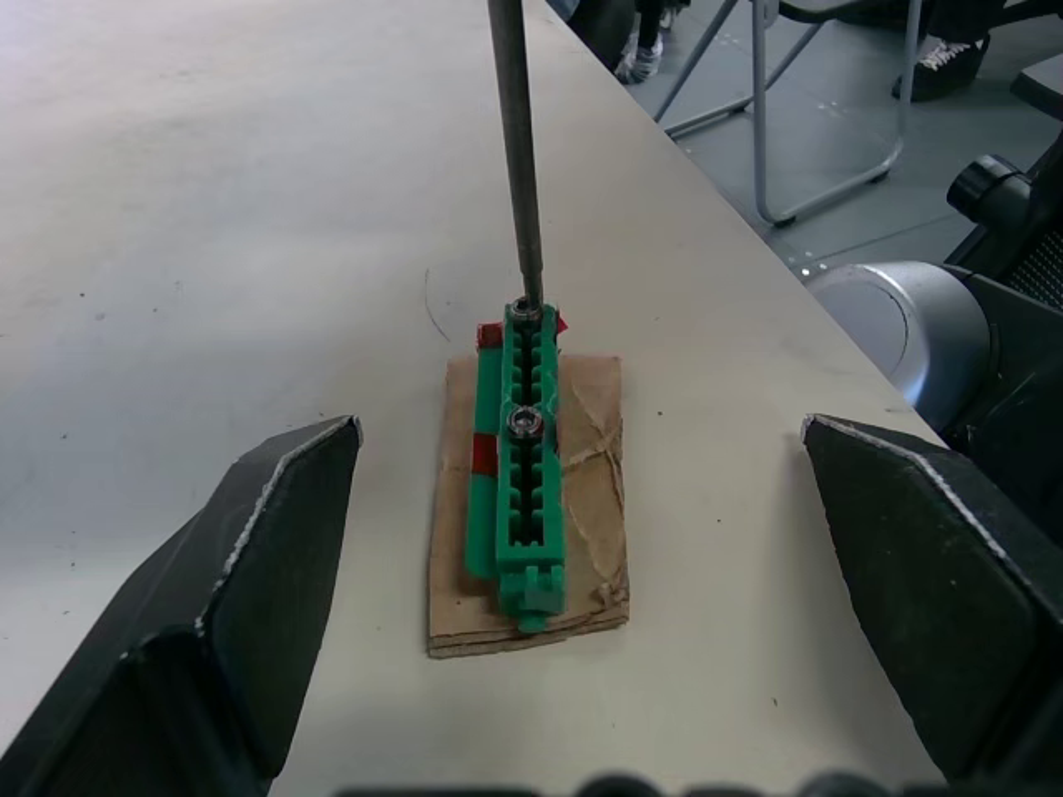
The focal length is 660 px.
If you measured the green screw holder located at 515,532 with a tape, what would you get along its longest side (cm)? 4.9 centimetres
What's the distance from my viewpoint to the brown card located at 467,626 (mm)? 88 millimetres
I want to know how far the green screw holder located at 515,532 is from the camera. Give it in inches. 3.5 inches
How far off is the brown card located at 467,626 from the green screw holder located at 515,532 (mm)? 14 millimetres
